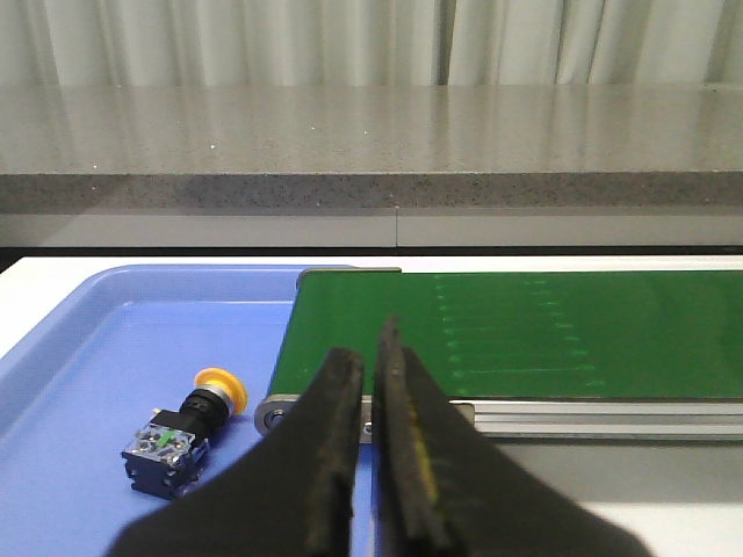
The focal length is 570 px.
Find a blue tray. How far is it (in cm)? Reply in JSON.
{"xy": [70, 349], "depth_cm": 45.3}
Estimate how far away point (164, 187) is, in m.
0.60
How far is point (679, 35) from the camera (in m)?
1.07
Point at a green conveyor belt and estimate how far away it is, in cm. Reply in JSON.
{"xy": [523, 331], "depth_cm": 36.1}
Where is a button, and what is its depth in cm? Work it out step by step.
Location: (187, 428)
Opposite edges: (155, 411), (208, 450)
Apparent size = √((208 − 155)² + (450 − 411)²) = 66 px
Actual size ≈ 4.1 cm
Depth = focal length × actual size / apparent size = 570 × 4.1 / 66 = 35.4 cm
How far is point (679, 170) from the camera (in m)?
0.58
